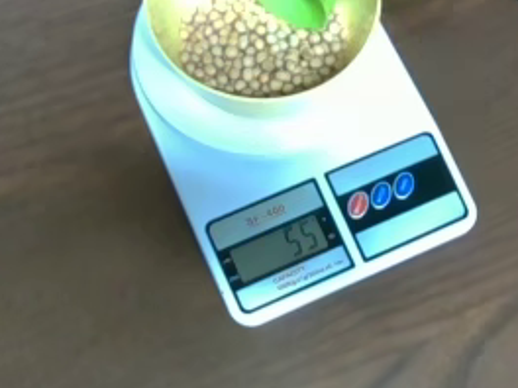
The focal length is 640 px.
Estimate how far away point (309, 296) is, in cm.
34.9
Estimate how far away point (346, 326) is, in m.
0.360
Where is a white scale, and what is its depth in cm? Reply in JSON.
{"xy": [324, 193], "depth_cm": 35.8}
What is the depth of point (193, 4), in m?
0.351
